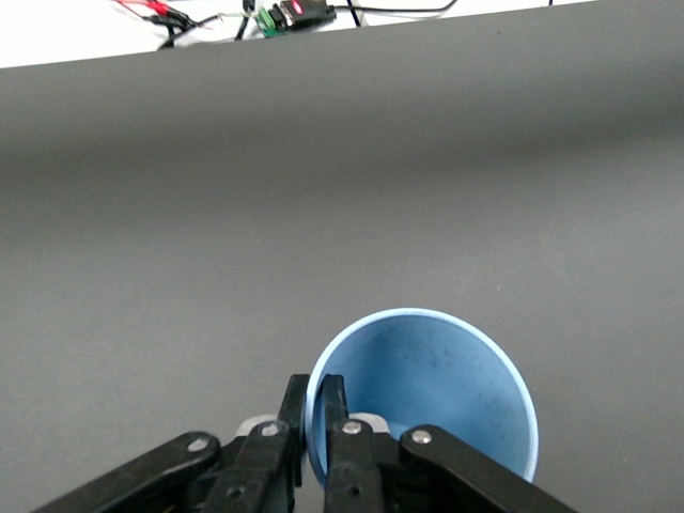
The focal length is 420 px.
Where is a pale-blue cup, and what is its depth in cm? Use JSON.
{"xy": [417, 366], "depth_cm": 18.7}
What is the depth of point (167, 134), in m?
0.39
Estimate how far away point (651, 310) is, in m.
0.38
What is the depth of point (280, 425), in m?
0.12
